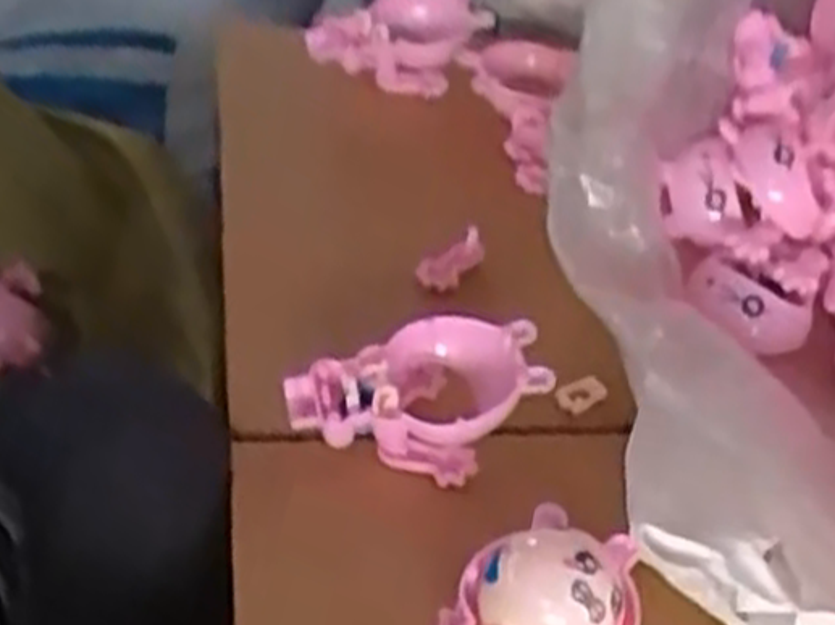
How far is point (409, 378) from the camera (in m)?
0.506
